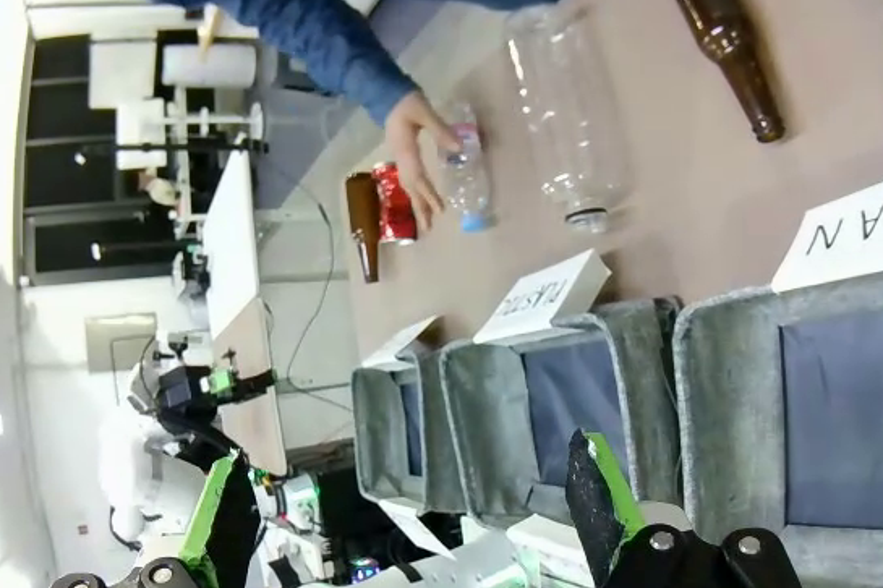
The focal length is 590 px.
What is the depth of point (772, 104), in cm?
35.0
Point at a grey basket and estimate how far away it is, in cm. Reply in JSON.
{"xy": [733, 360], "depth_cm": 39.8}
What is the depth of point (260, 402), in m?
1.99
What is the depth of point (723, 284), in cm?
43.9
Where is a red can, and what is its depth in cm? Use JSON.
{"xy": [397, 229], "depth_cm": 90.9}
